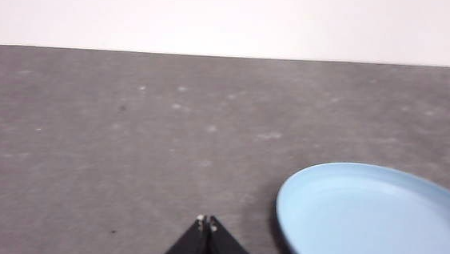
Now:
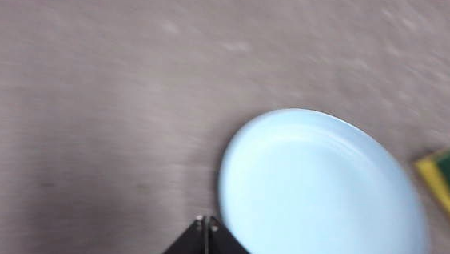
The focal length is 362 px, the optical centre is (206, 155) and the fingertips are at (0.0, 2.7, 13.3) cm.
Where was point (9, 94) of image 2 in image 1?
[83, 174]
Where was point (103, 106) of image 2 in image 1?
[160, 178]
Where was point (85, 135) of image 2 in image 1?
[146, 197]
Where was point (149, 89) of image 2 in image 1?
[198, 165]
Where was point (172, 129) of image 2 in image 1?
[223, 190]
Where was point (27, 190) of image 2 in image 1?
[96, 235]
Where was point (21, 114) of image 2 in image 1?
[93, 185]
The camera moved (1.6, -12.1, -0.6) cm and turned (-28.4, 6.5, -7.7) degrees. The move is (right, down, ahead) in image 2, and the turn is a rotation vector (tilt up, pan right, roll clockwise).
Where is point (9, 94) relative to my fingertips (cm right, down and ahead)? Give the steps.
In image 1: (83, 174)
Lens distortion: small
Without the rotation = (83, 174) rotated by (28.4, -6.5, 7.7) degrees = (28, -45)
Shift in y = -45 − 94 = -139 px
Pixels from centre = -45 − 155 = -200 px
Depth = (focal length × move down − pixels from centre × move ahead) ÷ shift = (362 × (-12.1) − (-200) × (-0.6)) ÷ (-139) = (-4380.2 − 120) ÷ (-139) = -4500.2 ÷ (-139) = 32.4 cm
Right of the camera = (x − centre x) × depth ÷ focal length = (9 − 206) × 32.4 ÷ 362 = -17.6 cm
Down from the camera = (y − centre y) × depth ÷ focal length = (94 − 155) × 32.4 ÷ 362 = -5.5 cm
From the fingertips = (right, down, depth) − fingertips = (-17.6, -5.5, 32.4) − (0.0, 2.7, 13.3) = (-17.6, -8.2, 19.1) cm
If I closed now, would that point be between the fingertips? no
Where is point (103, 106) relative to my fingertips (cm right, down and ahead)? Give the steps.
In image 1: (160, 178)
Lens distortion: small
Without the rotation = (160, 178) rotated by (28.4, -6.5, 7.7) degrees = (120, -24)
Shift in y = -24 − 106 = -130 px
Pixels from centre = -24 − 155 = -179 px
Depth = (focal length × move down − pixels from centre × move ahead) ÷ shift = (362 × (-12.1) − (-179) × (-0.6)) ÷ (-130) = (-4380.2 − 107.4) ÷ (-130) = -4487.6 ÷ (-130) = 34.5 cm
Right of the camera = (x − centre x) × depth ÷ focal length = (103 − 206) × 34.5 ÷ 362 = -9.8 cm
Down from the camera = (y − centre y) × depth ÷ focal length = (106 − 155) × 34.5 ÷ 362 = -4.7 cm
From the fingertips = (right, down, depth) − fingertips = (-9.8, -4.7, 34.5) − (0.0, 2.7, 13.3) = (-9.8, -7.4, 21.2) cm
If I closed now, would that point be between the fingertips? no
